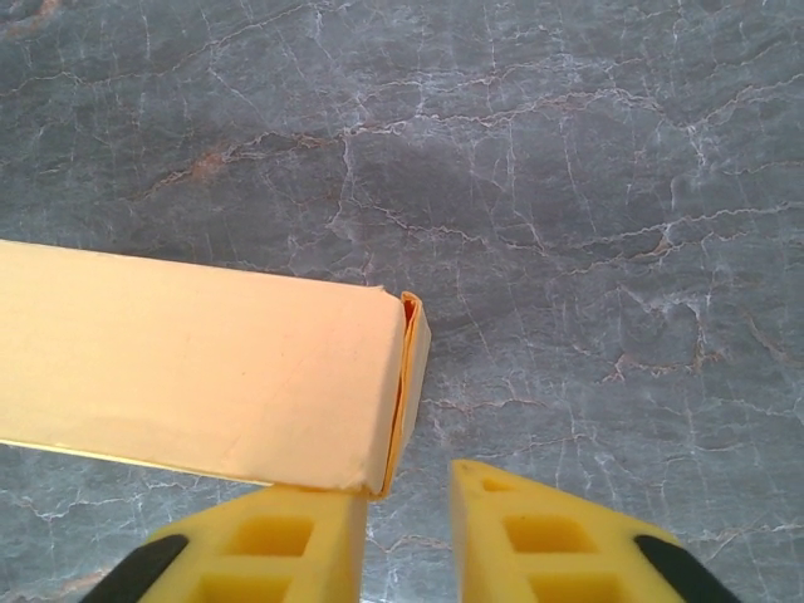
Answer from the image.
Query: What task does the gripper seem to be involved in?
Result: Handling a cardboard box
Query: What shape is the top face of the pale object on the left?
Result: A long rectangle
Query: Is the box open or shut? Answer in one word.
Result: Shut
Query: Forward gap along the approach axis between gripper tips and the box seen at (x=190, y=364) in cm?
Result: 0.8cm
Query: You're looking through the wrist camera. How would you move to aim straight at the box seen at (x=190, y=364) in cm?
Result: 4.1cm to the left / 2.1cm up
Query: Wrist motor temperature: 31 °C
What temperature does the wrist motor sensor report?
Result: 31 °C
